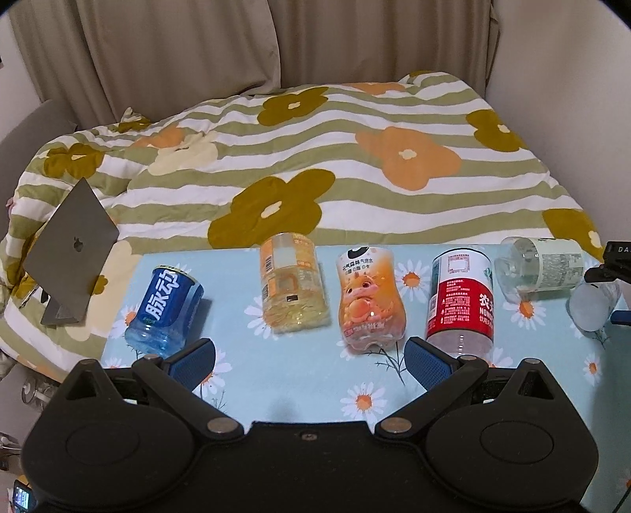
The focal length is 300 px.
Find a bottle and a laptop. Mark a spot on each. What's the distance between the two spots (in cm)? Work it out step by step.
Bottle: at (292, 293), depth ~ 25.3 cm
Laptop: at (66, 259), depth ~ 50.3 cm
Difference in the image plane ~ 54.2 cm
Depth difference = 50.3 - 25.3 = 25.0 cm
Total distance = sqrt(difference in the image plane**2 + depth difference**2) = sqrt(54.2**2 + 25.0**2) = 59.7 cm
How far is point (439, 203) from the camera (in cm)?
61.8
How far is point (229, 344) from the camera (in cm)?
29.3
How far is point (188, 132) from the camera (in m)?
0.917
